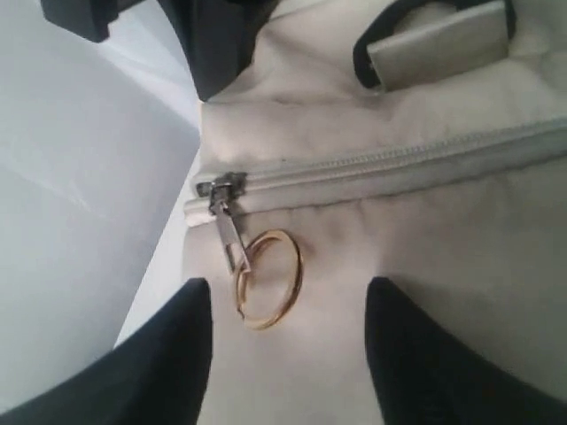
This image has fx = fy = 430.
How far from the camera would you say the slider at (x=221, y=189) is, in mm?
145 mm
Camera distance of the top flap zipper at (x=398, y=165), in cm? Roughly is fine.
12 cm
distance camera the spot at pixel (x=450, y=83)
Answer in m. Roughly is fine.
0.13 m
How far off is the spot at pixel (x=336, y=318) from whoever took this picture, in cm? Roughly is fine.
13 cm
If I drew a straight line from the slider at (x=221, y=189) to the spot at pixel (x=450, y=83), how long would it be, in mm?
78 mm
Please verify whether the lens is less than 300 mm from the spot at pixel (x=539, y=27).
Yes
